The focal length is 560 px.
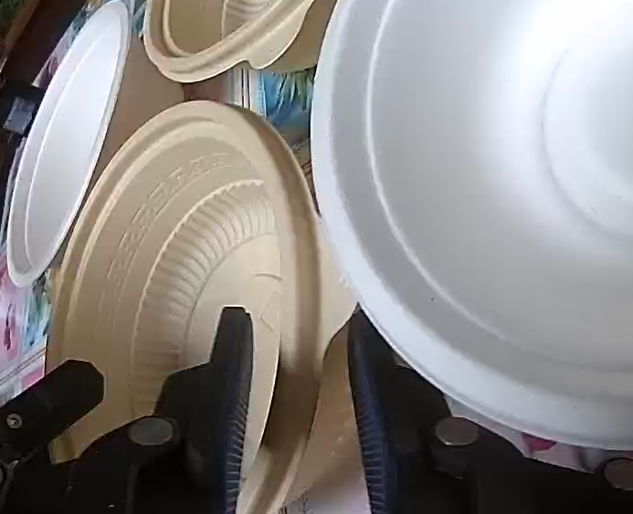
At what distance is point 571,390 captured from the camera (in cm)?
7.0

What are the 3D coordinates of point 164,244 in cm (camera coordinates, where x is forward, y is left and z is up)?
(20.0, 5.5, 0.4)

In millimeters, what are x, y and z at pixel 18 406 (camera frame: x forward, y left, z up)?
(154, 92, -49)

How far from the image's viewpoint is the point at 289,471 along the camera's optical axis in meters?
0.114

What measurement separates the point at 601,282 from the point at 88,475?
0.100 meters

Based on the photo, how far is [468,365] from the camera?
8.1cm

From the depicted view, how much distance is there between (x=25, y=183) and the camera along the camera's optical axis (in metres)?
0.300

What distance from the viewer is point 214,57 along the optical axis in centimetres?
16.2

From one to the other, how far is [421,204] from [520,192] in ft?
0.090

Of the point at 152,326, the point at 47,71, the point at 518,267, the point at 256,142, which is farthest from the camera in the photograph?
the point at 47,71

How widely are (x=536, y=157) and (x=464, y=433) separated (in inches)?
2.84

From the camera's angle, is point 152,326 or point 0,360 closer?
point 152,326

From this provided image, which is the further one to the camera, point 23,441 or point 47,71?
point 47,71

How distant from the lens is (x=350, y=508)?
144mm

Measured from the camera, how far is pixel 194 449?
0.080 meters

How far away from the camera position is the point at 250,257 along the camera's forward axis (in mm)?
189

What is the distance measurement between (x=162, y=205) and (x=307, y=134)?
5.7 centimetres

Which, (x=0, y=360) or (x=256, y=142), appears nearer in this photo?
(x=256, y=142)

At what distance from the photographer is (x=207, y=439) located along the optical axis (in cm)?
8.2

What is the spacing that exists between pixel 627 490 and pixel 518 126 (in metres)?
0.086

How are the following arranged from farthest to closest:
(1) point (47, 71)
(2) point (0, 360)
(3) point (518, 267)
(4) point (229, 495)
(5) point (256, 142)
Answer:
1. (1) point (47, 71)
2. (2) point (0, 360)
3. (5) point (256, 142)
4. (3) point (518, 267)
5. (4) point (229, 495)

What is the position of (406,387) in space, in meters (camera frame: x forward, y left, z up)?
(0.091, -0.015, -0.022)

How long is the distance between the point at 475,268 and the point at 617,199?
0.039m
